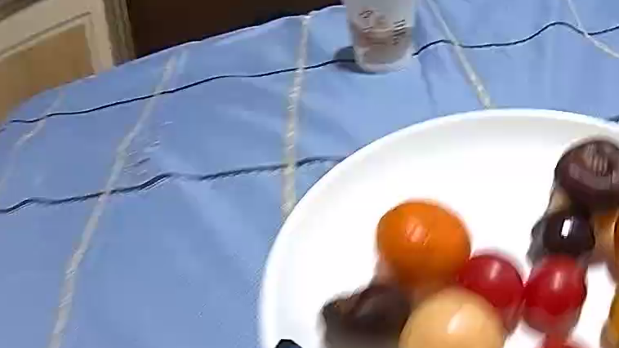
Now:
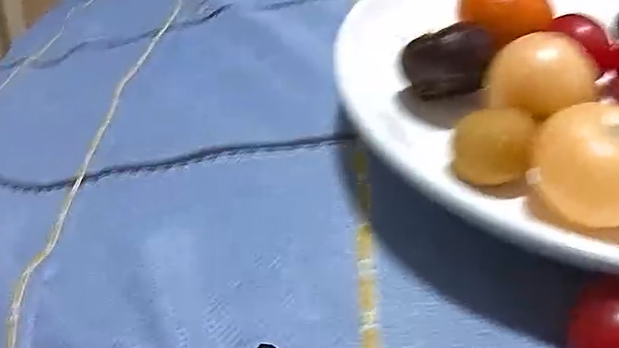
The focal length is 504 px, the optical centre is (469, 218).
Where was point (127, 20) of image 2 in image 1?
[72, 168]
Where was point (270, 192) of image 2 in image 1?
out of view
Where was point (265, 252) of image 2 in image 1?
out of view
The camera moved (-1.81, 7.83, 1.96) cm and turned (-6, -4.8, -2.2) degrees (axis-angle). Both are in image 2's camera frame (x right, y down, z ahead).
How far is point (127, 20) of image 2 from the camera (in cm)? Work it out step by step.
Match in image 1: (72, 168)
Lens distortion: too large to triangulate
Depth: about 33.0 cm
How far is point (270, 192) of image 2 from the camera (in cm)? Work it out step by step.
Match in image 1: out of view, so can't triangulate
Depth: about 18.7 cm
